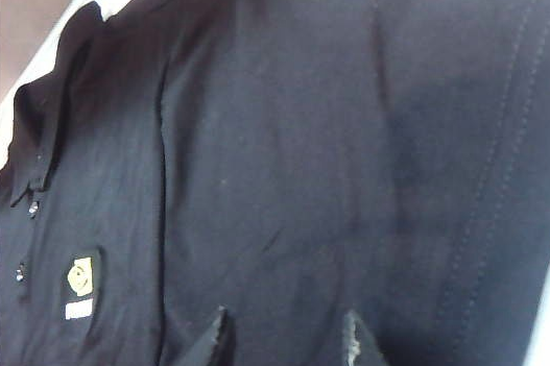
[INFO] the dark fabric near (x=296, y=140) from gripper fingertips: 3 inches.
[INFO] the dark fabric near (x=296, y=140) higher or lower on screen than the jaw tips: Higher.
